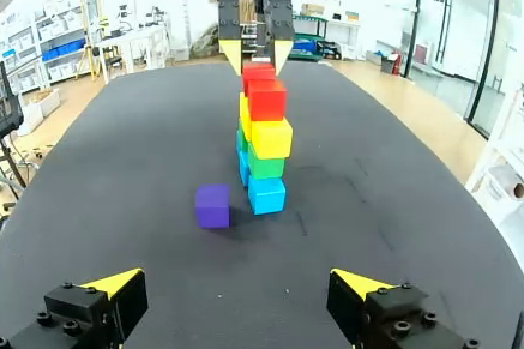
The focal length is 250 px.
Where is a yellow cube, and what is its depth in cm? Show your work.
Pixel: (271, 136)
Edges: (251, 141), (291, 138)
Apparent size = sqrt((291 - 251)^2 + (141 - 138)^2) = 40 px
Physical size: about 3.6 cm
Depth = focal length * physical size / apparent size = 250 * 3.6 / 40 = 22.5 cm
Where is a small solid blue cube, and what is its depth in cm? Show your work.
Pixel: (266, 192)
Edges: (267, 179), (267, 212)
Apparent size = 212 - 179 = 33 px
Physical size: about 3.4 cm
Depth = focal length * physical size / apparent size = 250 * 3.4 / 33 = 25.8 cm
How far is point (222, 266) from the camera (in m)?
0.21
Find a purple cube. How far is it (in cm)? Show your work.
Pixel: (212, 198)
Edges: (212, 185), (212, 228)
Apparent size = 228 - 185 = 43 px
Physical size: about 4.1 cm
Depth = focal length * physical size / apparent size = 250 * 4.1 / 43 = 23.8 cm
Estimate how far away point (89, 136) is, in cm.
38.5
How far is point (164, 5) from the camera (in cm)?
300.9
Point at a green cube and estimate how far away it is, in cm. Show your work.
Pixel: (260, 168)
Edges: (250, 161), (284, 161)
Apparent size = 284 - 250 = 34 px
Physical size: about 3.3 cm
Depth = focal length * physical size / apparent size = 250 * 3.3 / 34 = 24.3 cm
